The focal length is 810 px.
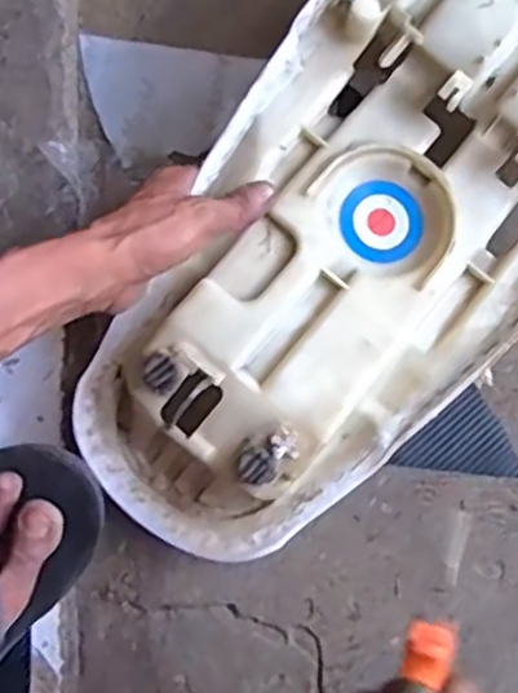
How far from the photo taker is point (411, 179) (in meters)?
0.555

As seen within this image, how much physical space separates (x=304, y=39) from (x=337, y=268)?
0.158m

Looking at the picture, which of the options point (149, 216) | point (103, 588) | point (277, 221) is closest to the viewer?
point (149, 216)

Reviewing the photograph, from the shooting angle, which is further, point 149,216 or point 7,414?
point 7,414

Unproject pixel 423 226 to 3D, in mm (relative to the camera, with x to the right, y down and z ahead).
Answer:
(114, -83, 548)

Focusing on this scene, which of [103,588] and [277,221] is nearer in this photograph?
[277,221]

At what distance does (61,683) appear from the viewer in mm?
584

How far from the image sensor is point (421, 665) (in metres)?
0.407

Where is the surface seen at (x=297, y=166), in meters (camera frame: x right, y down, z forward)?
(0.027, -0.125, 0.552)

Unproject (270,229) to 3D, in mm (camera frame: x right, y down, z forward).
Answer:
(8, -79, 541)

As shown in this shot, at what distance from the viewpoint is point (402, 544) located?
1.882 feet

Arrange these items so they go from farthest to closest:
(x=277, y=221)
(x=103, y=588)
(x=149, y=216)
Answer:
(x=103, y=588), (x=277, y=221), (x=149, y=216)

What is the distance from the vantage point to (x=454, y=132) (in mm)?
550

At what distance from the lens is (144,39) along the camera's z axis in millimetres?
649

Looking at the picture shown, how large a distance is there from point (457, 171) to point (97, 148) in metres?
0.280

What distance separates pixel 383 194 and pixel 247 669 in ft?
1.126

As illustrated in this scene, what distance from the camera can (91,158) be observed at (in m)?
0.632

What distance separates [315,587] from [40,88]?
0.429m

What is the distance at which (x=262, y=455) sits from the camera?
19.86 inches

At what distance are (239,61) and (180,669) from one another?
45.7 centimetres

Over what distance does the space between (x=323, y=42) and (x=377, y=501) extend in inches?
12.82

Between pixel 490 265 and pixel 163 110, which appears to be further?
pixel 163 110

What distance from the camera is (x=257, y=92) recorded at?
1.764 feet
